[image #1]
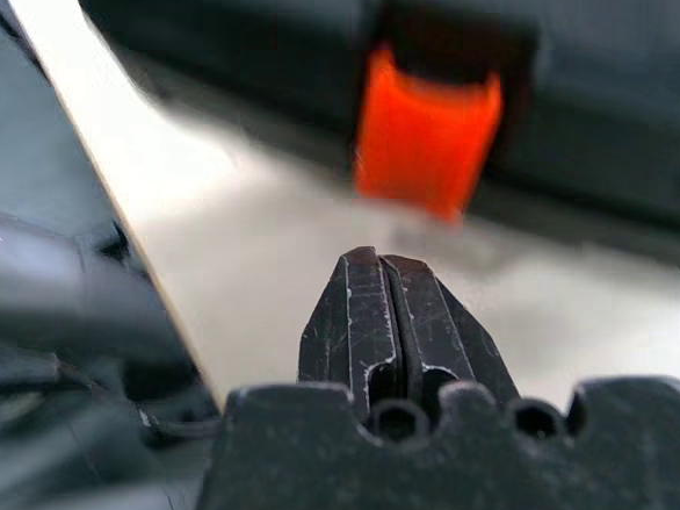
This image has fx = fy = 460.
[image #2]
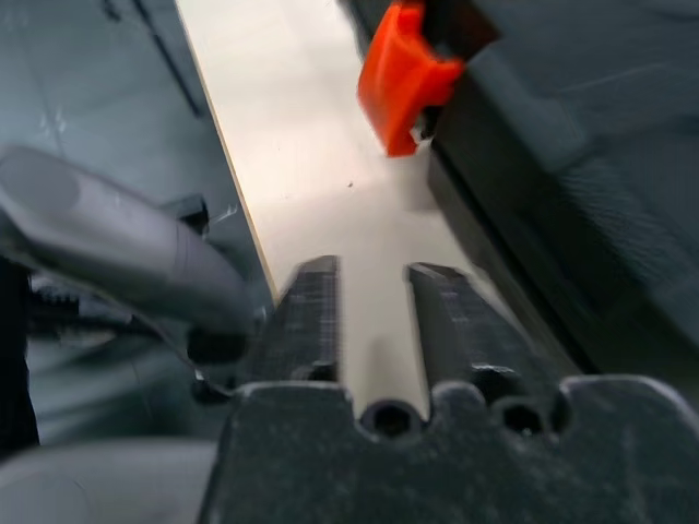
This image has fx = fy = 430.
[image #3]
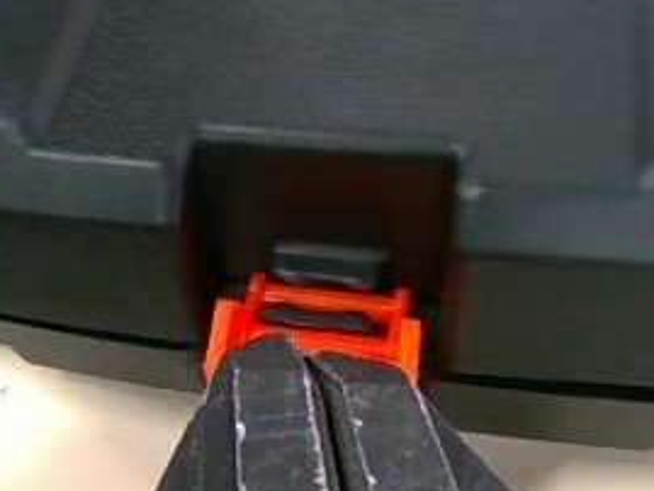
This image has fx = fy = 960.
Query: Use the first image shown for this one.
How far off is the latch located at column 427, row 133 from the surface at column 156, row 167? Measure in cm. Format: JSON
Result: {"estimate_cm": 9.7}
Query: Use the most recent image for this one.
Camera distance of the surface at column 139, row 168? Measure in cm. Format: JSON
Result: {"estimate_cm": 12.5}
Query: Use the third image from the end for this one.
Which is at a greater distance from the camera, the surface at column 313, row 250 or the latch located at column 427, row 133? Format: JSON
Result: {"estimate": "surface at column 313, row 250"}
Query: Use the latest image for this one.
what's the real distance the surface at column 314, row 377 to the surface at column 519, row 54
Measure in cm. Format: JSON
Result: {"estimate_cm": 6.3}
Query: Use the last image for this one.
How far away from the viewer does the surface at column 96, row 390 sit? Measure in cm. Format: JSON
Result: {"estimate_cm": 17.7}
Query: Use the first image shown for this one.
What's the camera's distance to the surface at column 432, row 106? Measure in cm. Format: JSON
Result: {"estimate_cm": 10.1}
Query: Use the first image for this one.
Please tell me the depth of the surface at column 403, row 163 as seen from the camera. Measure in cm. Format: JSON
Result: {"estimate_cm": 11.3}
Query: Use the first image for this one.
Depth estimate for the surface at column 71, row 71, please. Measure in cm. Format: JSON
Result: {"estimate_cm": 17.6}
